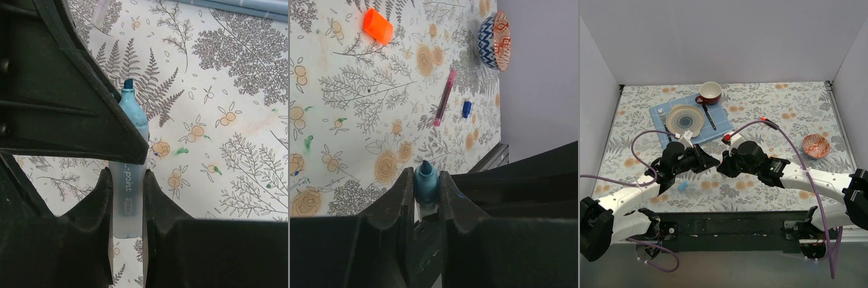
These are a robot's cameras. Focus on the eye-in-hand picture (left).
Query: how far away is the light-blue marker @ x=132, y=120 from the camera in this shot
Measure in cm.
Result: Around 12.8 cm.
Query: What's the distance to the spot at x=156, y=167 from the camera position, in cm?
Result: Around 26.4 cm.
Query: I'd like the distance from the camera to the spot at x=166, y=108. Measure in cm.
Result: It's roughly 27.0 cm from the lens.
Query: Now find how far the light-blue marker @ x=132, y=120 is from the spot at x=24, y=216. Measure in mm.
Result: Looks like 257 mm.
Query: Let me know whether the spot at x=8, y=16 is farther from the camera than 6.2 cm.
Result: yep
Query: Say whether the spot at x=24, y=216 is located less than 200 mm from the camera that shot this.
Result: nope
